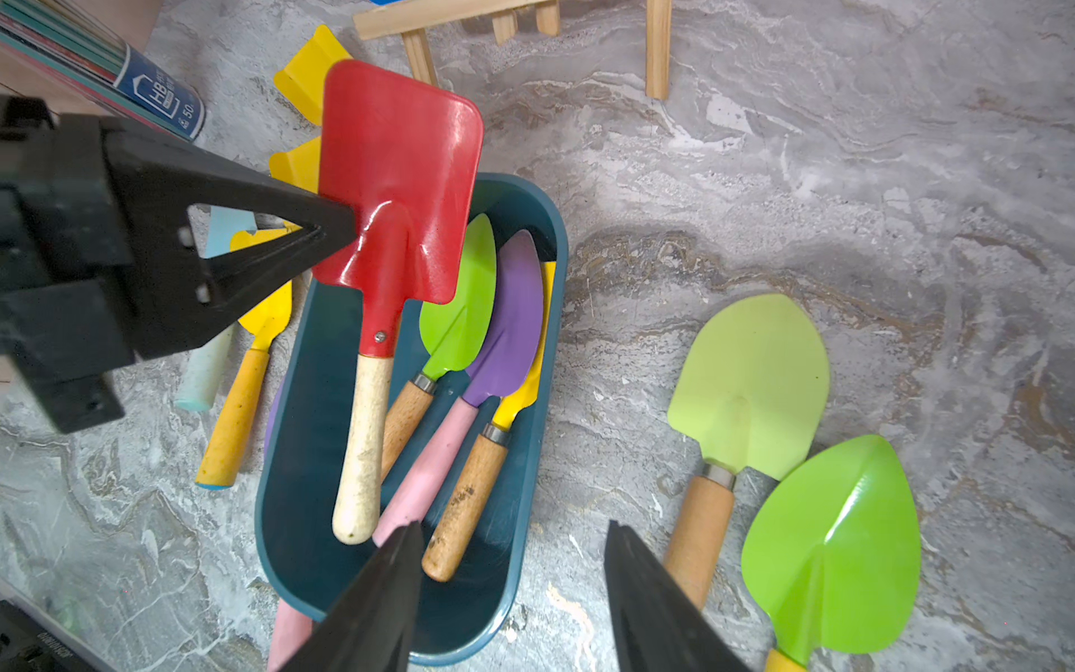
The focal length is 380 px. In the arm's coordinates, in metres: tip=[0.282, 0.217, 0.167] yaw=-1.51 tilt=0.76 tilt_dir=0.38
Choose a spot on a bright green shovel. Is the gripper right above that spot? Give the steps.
Bright green shovel: pixel (752, 390)
Going straight down, the gripper lands at: (586, 479)
Offset right in the image ≈ 0.099 m
Offset up in the image ≈ 0.050 m
Image right, in the arm's axes = (cos(yaw), sin(yaw)) = (cos(-1.51), sin(-1.51)) = (0.061, -0.998)
Image up, in the arm's axes = (-sin(yaw), cos(yaw)) = (0.998, 0.061)
Move = offset right × image right + offset up × image up = 0.099 × (0.061, -0.998) + 0.050 × (0.998, 0.061) = (0.056, -0.096) m
Goal = tip + move = (0.282, 0.217) + (0.056, -0.096) = (0.338, 0.121) m
Length of the move = √(0.056² + (-0.096)²) = 0.111 m
Lined up (within 0.02 m)? 0.111 ≥ 0.02, so no
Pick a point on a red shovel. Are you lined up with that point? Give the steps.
Red shovel: pixel (401, 131)
Going straight down, the gripper lands at: (586, 479)
Offset right in the image ≈ -0.060 m
Offset up in the image ≈ 0.144 m
Image right, in the arm's axes = (cos(yaw), sin(yaw)) = (cos(-1.51), sin(-1.51)) = (0.061, -0.998)
Image up, in the arm's axes = (-sin(yaw), cos(yaw)) = (0.998, 0.061)
Move = offset right × image right + offset up × image up = -0.060 × (0.061, -0.998) + 0.144 × (0.998, 0.061) = (0.140, 0.069) m
Goal = tip + move = (0.282, 0.217) + (0.140, 0.069) = (0.422, 0.286) m
Length of the move = √(0.140² + 0.069²) = 0.156 m
Lined up (within 0.02 m)? 0.156 ≥ 0.02, so no
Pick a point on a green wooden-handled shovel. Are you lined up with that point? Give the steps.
Green wooden-handled shovel: pixel (834, 547)
Going straight down, the gripper lands at: (586, 479)
Offset right in the image ≈ 0.128 m
Offset up in the image ≈ -0.027 m
Image right, in the arm's axes = (cos(yaw), sin(yaw)) = (cos(-1.51), sin(-1.51)) = (0.061, -0.998)
Image up, in the arm's axes = (-sin(yaw), cos(yaw)) = (0.998, 0.061)
Move = offset right × image right + offset up × image up = 0.128 × (0.061, -0.998) + (-0.027) × (0.998, 0.061) = (-0.019, -0.129) m
Goal = tip + move = (0.282, 0.217) + (-0.019, -0.129) = (0.263, 0.088) m
Length of the move = √((-0.019)² + (-0.129)²) = 0.130 m
Lined up (within 0.02 m)? 0.130 ≥ 0.02, so no
